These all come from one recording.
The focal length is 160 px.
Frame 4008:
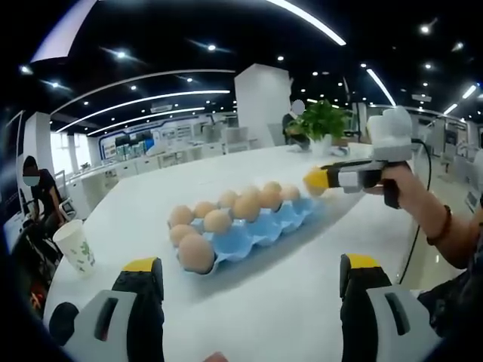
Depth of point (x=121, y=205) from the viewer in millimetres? 410
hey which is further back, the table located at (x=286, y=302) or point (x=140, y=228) point (x=140, y=228)
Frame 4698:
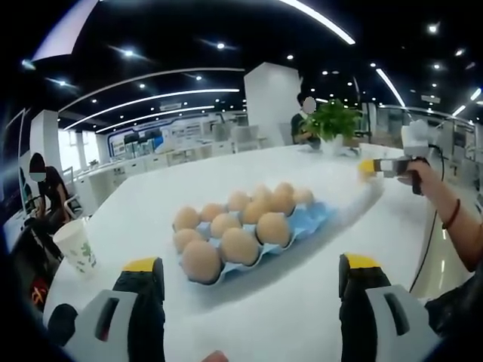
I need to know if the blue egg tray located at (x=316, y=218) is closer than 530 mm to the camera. yes
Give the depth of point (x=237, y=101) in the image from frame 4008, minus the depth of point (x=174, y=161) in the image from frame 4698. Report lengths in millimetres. 1215
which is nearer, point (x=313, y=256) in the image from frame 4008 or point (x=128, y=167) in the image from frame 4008 point (x=313, y=256) in the image from frame 4008
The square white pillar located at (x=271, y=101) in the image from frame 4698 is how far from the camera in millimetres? 3283
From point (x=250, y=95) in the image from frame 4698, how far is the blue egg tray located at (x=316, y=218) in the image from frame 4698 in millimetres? 4328
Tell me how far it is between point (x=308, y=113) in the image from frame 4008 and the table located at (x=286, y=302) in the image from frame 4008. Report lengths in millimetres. 971
